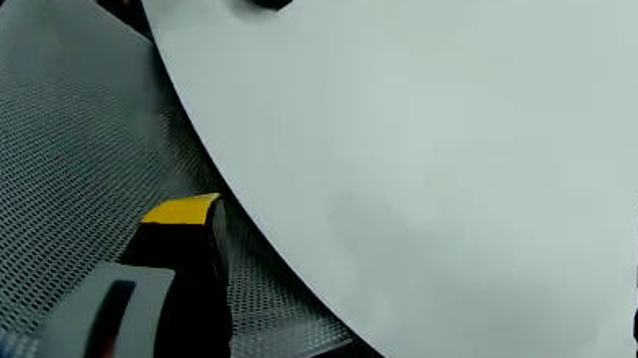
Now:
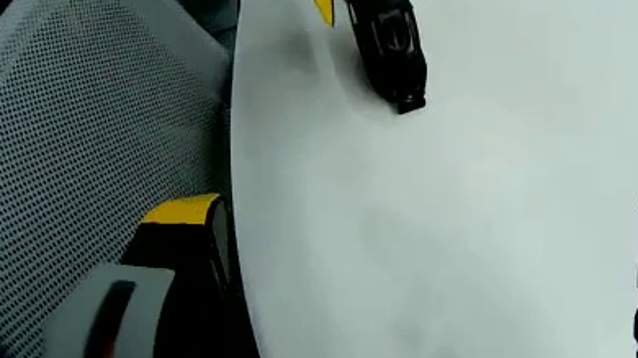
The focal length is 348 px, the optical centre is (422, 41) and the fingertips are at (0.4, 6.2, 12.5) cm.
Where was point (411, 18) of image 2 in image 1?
out of view
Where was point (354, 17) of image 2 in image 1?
out of view
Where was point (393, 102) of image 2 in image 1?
[273, 6]
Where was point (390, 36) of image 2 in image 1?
out of view
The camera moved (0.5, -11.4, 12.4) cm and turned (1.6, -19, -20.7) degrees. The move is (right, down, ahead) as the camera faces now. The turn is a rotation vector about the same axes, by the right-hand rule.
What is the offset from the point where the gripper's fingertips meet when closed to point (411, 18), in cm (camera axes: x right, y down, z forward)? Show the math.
In image 1: out of view, so can't triangulate
Depth by eye: about 26.2 cm
Right of the camera = (x - centre x) * depth / focal length = (411 - 422) * 26.2 / 348 = -0.8 cm
Down from the camera = (y - centre y) * depth / focal length = (18 - 41) * 26.2 / 348 = -1.7 cm
From the fingertips = (right, down, depth) - fingertips = (-0.8, -1.7, 26.2) - (0.4, 6.2, 12.5) = (-1.2, -7.9, 13.7) cm
Would closing now pinch that exact spot? no
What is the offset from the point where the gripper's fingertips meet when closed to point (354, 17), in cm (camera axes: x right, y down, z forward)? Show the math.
In image 1: out of view, so can't triangulate
Depth by eye: about 27.3 cm
Right of the camera: about -5.5 cm
Down from the camera: about -2.0 cm
From the fingertips = (right, down, depth) - fingertips = (-5.5, -2.0, 27.3) - (0.4, 6.2, 12.5) = (-5.9, -8.2, 14.8) cm
Would closing now pinch that exact spot? no
